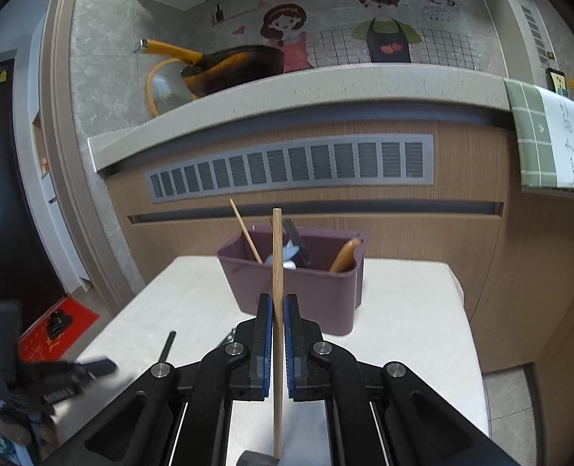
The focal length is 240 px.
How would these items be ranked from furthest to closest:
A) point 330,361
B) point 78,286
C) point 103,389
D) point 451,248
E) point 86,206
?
point 78,286
point 86,206
point 451,248
point 103,389
point 330,361

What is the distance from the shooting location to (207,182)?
44.7 centimetres

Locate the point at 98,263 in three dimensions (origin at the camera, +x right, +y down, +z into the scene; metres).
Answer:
(-0.541, 0.085, 0.529)

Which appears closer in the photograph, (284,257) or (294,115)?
(284,257)

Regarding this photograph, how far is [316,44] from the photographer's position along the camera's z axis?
704 mm

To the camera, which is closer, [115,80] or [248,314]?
[248,314]

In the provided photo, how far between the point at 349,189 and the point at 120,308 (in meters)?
0.729

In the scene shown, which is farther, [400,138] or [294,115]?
[294,115]

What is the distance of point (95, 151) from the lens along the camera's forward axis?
48.9cm

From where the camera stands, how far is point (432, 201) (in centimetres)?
34.7

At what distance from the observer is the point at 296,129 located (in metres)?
0.358

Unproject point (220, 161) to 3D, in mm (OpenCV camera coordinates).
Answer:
(-121, -133, 420)

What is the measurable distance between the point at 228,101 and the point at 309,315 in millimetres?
343

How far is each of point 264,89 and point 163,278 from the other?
0.425 metres

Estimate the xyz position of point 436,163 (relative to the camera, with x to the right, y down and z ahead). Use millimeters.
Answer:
(234, -109, 311)

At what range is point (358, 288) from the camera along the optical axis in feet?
0.943

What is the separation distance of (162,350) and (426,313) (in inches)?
15.11

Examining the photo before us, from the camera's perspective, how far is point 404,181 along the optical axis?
1.119 feet

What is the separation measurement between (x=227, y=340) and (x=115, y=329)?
0.234 metres

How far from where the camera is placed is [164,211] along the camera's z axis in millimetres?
519

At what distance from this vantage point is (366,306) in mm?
319

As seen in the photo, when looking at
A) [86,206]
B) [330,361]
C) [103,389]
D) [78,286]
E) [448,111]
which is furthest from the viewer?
[78,286]

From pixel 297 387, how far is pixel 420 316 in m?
0.290
